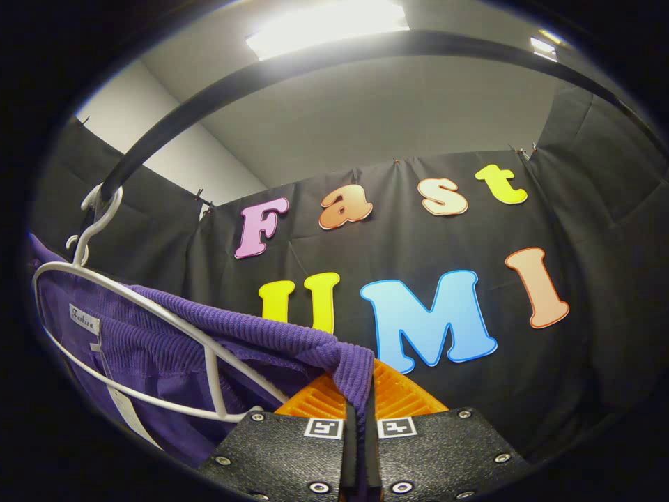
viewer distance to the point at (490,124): 163.1 centimeters.
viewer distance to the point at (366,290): 65.3 centimeters.
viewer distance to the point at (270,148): 233.1 centimeters.
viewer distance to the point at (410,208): 79.5 centimeters.
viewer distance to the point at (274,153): 242.6 centimeters.
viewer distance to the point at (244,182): 262.8 centimeters.
